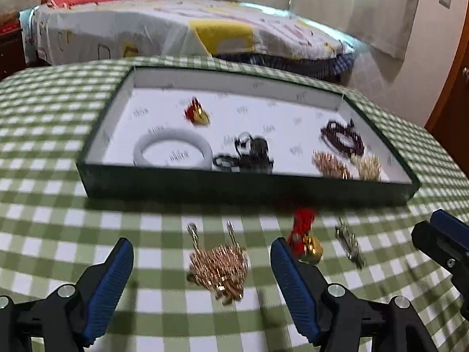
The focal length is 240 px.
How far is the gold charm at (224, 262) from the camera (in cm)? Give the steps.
Real span: about 3.6 cm
Opposite edges: (190, 262), (247, 263)
Span in the image = sqrt((247 - 190)^2 + (263 - 262)^2) = 57 px
Distance from the camera = focal length * real span / span in the image = 240 * 3.6 / 57 = 15.2 cm
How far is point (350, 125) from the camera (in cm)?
31.3
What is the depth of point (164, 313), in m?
0.12
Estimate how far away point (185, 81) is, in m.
0.32
